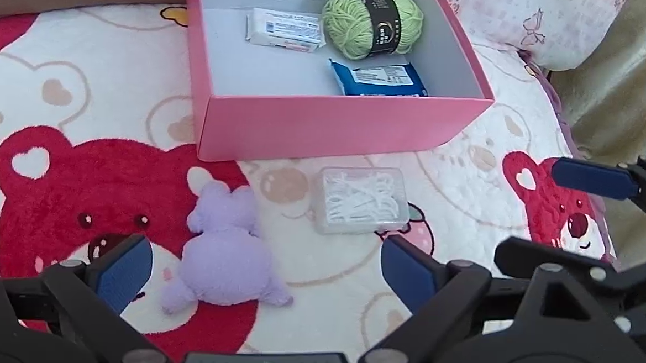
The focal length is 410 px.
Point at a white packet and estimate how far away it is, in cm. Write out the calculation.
Position in the image: (285, 28)
Edge pixels: (247, 26), (324, 34)
Span in pixels = √((324 − 247)² + (34 − 26)²) = 77 px
Actual span ≈ 8.9 cm
Depth = focal length × actual span / span in pixels = 410 × 8.9 / 77 = 47.4 cm
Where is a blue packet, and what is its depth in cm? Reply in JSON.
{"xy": [379, 77], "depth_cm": 45.5}
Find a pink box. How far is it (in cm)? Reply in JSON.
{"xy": [330, 130], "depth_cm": 36.1}
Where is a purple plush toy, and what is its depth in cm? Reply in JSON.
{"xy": [225, 254], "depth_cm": 31.3}
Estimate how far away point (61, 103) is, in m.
0.38
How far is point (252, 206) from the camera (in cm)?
34.6
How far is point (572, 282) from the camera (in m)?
0.07
